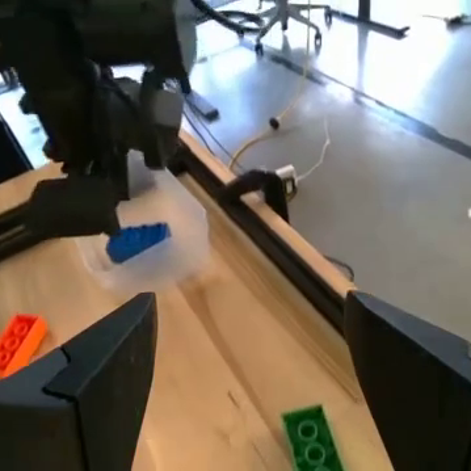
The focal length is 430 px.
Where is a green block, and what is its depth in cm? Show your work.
Location: (305, 425)
Opposite edges: (291, 447), (332, 437)
Size in the image = √((332 − 291)² + (447 − 437)²) = 42 px
Real size ≈ 3.0 cm
Depth = focal length × real size / size in the image = 430 × 3.0 / 42 = 30.7 cm
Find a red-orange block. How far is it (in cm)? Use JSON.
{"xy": [13, 350], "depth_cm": 41.1}
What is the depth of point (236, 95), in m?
2.664
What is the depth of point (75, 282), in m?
0.491
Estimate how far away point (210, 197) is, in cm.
54.8
